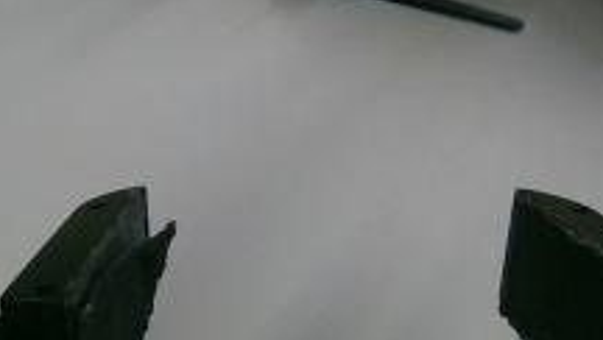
(1) is the camera less than 20 cm away from pixel (534,9)
True or false?
Solution: false
(2) From where the camera stands, is pixel (163,151) or pixel (464,68) closer?
Solution: Looks like pixel (163,151).
(3) Say the depth of pixel (361,129).
Solution: Somewhere near 24.2 cm.
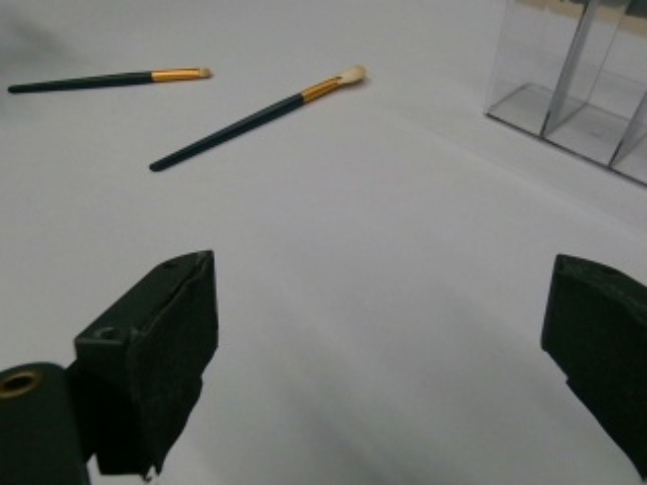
(4) is the camera less than 60 cm away from pixel (267,118)
True or false?
Solution: true
(5) From where the camera stands, is pixel (9,209) or pixel (613,27) closer?
Solution: Looks like pixel (613,27).
(6) Say the depth of pixel (498,188).
Solution: Somewhere near 23.2 cm.
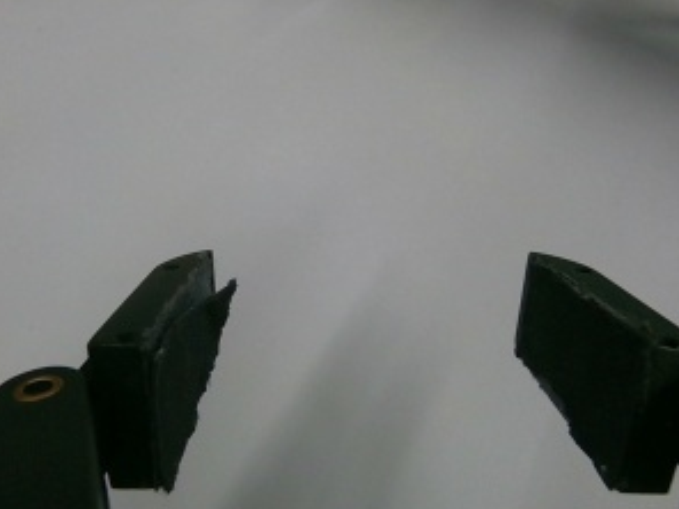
(7) is the camera less than 4 cm away from pixel (565,292)
True or false?
Solution: false
(8) From where the camera stands, is pixel (161,81) or pixel (274,379) closer?
Solution: Looks like pixel (274,379).
(9) Say the depth of pixel (122,416).
Solution: Somewhere near 6.8 cm.
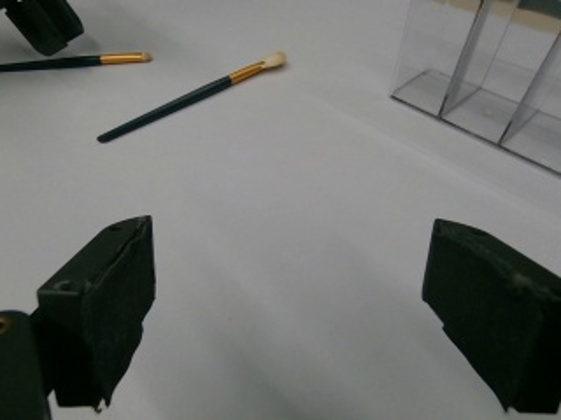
(10) is the camera less than 20 cm away from pixel (435,90)
True or false?
Solution: false
(11) From where the camera stands, is pixel (516,77) or pixel (374,284) closer?
Solution: Looks like pixel (374,284).
(12) Say the depth of pixel (384,377).
Solution: Somewhere near 15.4 cm.
